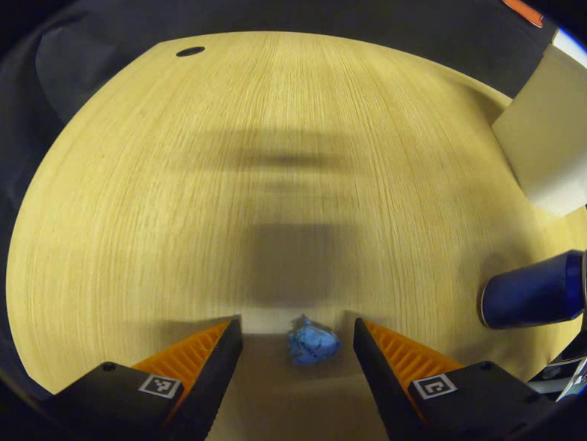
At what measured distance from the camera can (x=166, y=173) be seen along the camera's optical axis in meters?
0.206

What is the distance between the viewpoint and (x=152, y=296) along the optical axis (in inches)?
6.37

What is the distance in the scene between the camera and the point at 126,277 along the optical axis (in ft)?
0.541

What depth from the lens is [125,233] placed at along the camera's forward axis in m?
0.180

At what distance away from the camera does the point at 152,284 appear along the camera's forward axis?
0.165 metres

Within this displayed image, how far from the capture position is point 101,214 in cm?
18.4

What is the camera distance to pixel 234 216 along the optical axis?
19.4 centimetres

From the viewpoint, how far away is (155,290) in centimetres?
16.4

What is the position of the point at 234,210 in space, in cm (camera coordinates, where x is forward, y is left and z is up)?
(19.6, 4.9, 0.9)

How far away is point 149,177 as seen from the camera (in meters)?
0.204
